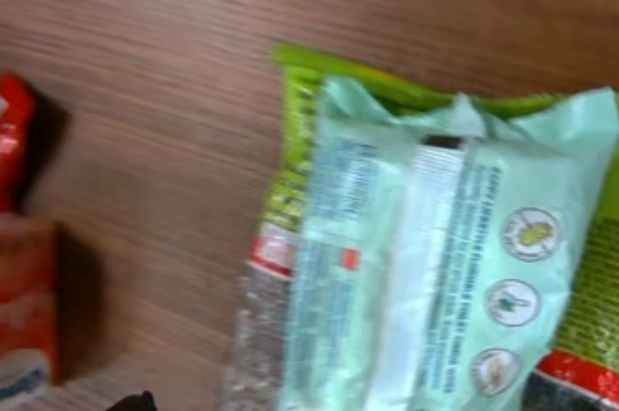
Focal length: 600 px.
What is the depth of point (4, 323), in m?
0.22
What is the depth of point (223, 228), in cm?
21.9
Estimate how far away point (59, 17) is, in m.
0.23
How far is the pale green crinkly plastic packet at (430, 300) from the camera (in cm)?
15.1
